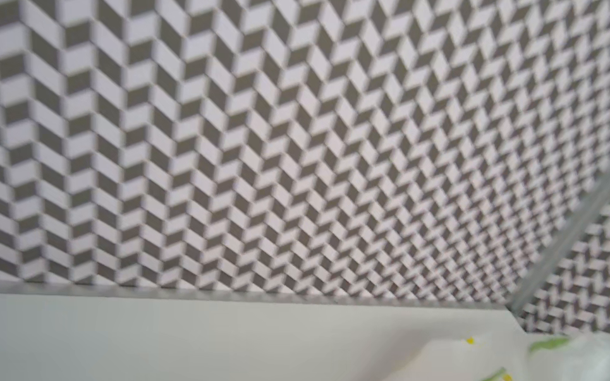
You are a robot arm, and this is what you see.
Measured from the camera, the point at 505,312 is 829 millimeters away.
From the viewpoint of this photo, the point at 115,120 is 468 millimeters away.
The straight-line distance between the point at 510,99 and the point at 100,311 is 588 millimeters.
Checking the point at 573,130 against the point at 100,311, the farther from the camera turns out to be the point at 573,130.
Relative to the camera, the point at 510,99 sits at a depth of 589 millimeters.
